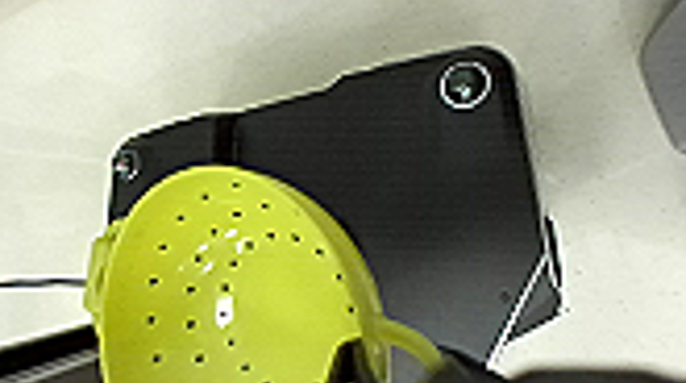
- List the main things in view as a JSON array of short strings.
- ["yellow-green bowl with small holes", "flat black object with round corner fittings", "thin dark cable or line at the left", "grey object at the top right edge", "dark shapes along the bottom edge"]
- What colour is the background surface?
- It's a pale off-white.
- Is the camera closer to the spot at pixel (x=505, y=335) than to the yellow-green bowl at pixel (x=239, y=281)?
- nope
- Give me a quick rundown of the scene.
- A yellow-green bowl dotted with small holes sits in front of a large flat black object with round fittings near its upper corners. They're over a pale surface, with part of a grey object at the top right. Dark shapes show along the bottom edge, partly cut off by the frame.
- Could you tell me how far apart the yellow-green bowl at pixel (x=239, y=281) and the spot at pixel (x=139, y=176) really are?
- around 54.3 cm
